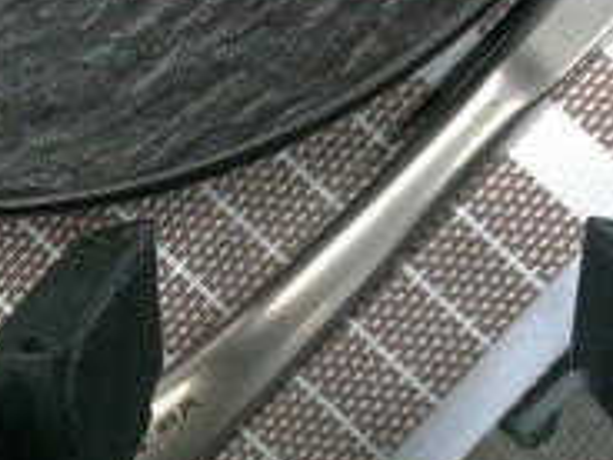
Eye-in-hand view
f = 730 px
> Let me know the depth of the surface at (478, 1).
9.5 cm
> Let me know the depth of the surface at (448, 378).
12.0 cm
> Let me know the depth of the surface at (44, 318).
7.4 cm
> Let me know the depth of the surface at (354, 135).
12.0 cm
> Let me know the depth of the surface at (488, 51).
11.8 cm
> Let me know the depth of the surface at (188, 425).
11.9 cm
